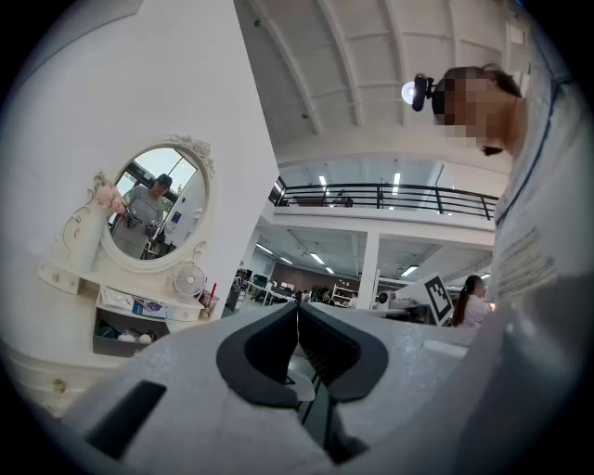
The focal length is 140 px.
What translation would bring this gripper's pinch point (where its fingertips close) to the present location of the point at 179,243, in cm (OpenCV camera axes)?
(-62.2, -0.4, 50.0)

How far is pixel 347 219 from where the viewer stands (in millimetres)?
2737

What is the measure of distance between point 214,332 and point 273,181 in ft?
4.344

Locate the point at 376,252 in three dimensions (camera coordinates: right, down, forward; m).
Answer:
(1.367, 0.322, 2.219)

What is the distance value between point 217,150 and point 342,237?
3395 mm

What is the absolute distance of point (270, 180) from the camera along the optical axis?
1210mm

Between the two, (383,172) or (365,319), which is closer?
(365,319)

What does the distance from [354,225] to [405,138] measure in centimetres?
337.3

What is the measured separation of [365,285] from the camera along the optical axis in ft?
6.804

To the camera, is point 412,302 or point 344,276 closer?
point 412,302

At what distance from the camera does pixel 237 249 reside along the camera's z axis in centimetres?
95.7

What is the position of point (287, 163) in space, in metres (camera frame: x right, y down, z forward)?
(-0.342, -2.509, 4.676)

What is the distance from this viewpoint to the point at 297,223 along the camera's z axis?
10.701 feet

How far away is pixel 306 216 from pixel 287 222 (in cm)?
52.4

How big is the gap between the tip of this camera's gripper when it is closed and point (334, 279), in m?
5.755

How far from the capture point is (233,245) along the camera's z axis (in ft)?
3.016

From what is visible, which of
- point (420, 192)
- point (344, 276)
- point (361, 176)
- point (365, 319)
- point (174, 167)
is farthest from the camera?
point (344, 276)

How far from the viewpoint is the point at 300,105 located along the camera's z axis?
3510 millimetres

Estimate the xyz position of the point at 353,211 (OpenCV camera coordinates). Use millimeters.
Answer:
(1133, -449, 2699)

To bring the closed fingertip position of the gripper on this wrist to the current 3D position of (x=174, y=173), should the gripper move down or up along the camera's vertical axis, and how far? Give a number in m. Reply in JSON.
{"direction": "up", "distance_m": 0.362}

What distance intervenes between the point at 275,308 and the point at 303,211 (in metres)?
3.202

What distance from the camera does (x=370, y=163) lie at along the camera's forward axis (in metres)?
3.976

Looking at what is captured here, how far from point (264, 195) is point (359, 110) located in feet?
15.129

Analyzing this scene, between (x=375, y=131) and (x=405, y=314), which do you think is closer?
(x=405, y=314)

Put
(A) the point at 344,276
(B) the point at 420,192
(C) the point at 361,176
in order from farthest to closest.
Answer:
(A) the point at 344,276 → (C) the point at 361,176 → (B) the point at 420,192

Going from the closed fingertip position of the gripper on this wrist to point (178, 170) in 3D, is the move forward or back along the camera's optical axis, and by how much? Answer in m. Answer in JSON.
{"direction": "forward", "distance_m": 0.451}

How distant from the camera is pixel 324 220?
2.957 m
